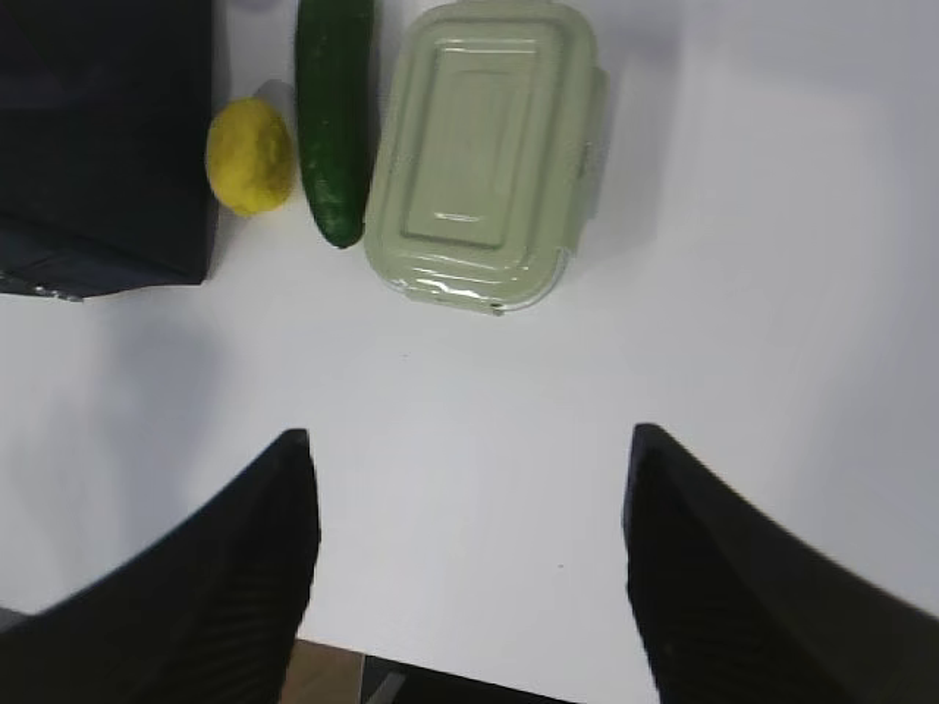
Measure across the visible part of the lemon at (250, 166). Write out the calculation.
Real size ≈ 6.9 cm
Endpoints: (250, 97), (250, 216)
Size in the image = 216 - 97 = 119 px
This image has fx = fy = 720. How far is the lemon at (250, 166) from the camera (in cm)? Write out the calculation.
Distance from the camera = focal length × real size / size in the image = 720 × 6.9 / 119 = 41.7 cm
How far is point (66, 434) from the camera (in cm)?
49.7
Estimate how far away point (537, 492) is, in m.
0.369
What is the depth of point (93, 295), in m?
0.474
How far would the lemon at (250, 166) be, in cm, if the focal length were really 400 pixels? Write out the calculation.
Distance from the camera = focal length × real size / size in the image = 400 × 6.9 / 119 = 23.2 cm
